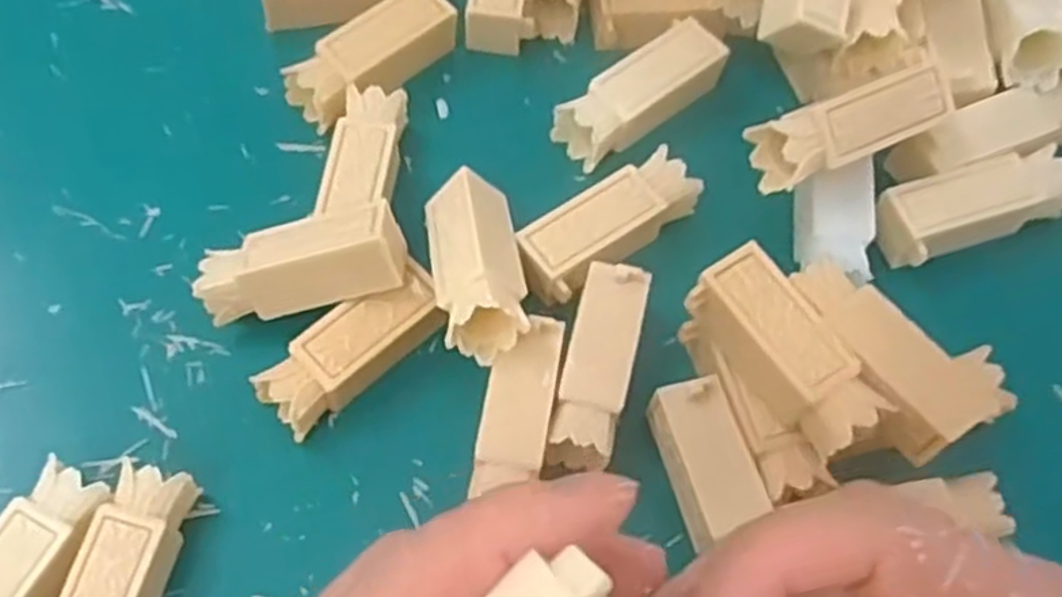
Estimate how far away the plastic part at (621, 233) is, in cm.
29.7
